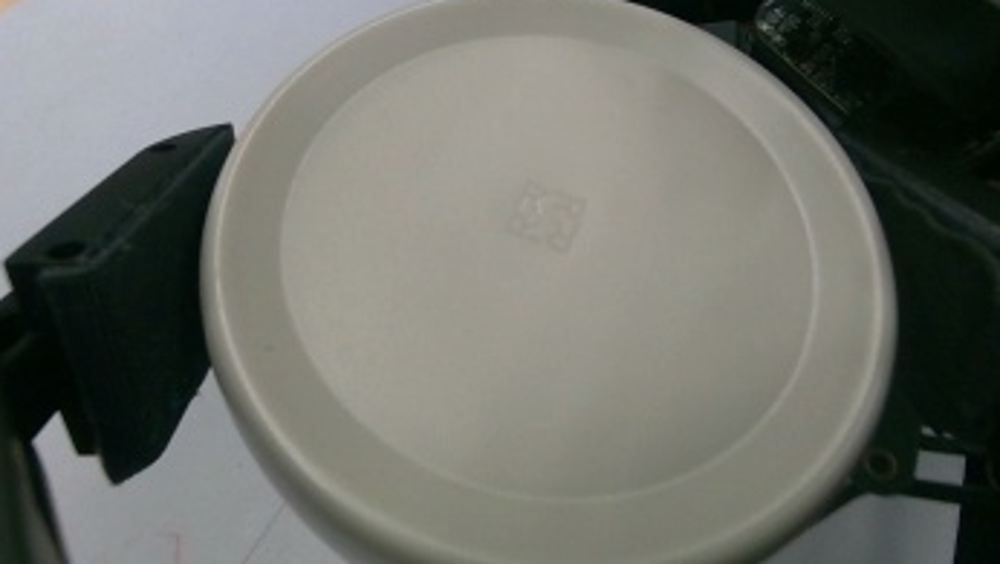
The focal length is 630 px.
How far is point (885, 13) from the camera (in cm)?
9.8
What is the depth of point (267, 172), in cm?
7.7
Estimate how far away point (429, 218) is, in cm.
7.6
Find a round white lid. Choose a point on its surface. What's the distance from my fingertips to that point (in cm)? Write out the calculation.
Where the fingertips would meet: at (516, 190), depth ~ 10.8 cm
Round white lid: at (547, 261), depth ~ 7.4 cm
Forward = object depth - fingertip depth = 7.4 - 10.8 = -3.4 cm
Right of the fingertips ~ 0.2 cm
Down from the fingertips ~ 1.0 cm
Total distance = sqrt(forward**2 + right**2 + down**2) = sqrt((-3.4)**2 + 0.2**2 + 1.0**2) = 3.5 cm
